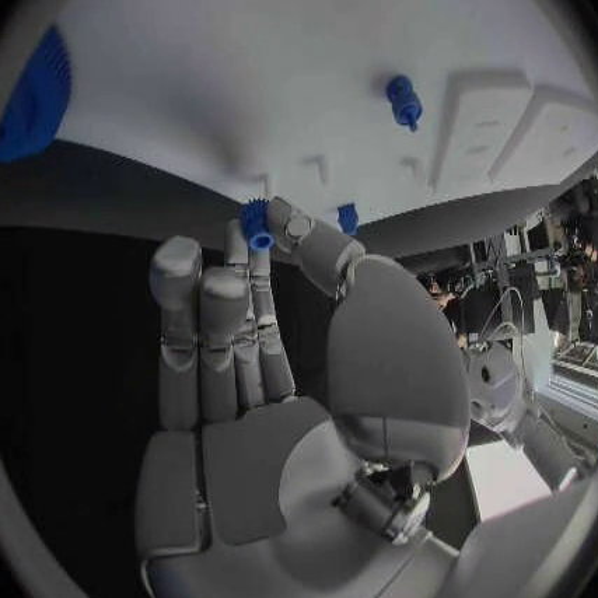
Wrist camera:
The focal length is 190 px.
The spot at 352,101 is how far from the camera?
Approximately 2.8 inches.
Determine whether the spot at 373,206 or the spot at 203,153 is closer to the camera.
The spot at 203,153.
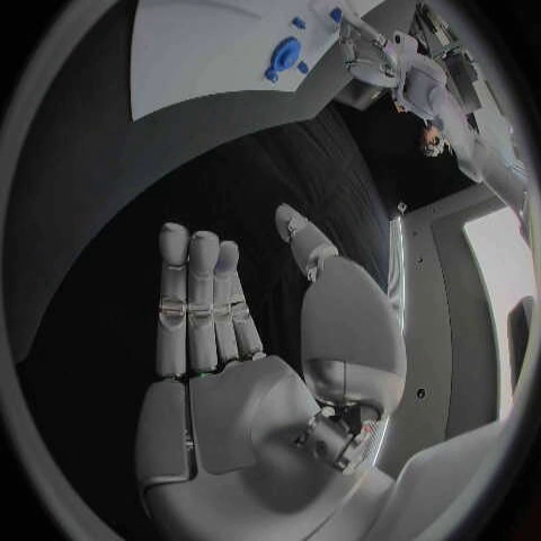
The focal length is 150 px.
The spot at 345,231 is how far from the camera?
Approximately 52.2 inches.
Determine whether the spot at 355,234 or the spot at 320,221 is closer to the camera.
The spot at 320,221.
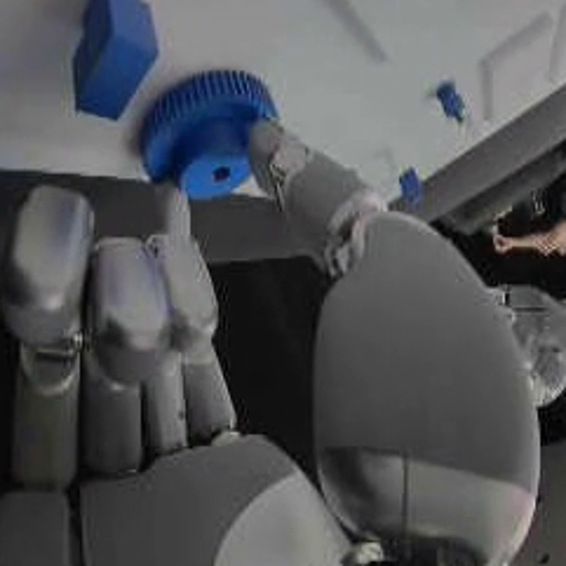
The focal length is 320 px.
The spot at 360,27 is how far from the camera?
Approximately 4.3 inches.
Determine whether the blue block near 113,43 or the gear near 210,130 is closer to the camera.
The blue block.
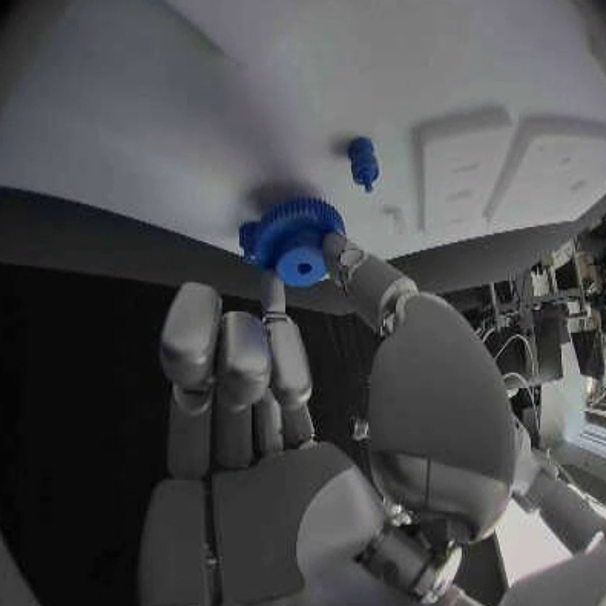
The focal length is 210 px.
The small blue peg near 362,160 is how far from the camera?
Approximately 3.5 inches.
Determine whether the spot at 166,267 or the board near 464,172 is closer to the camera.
The board near 464,172.
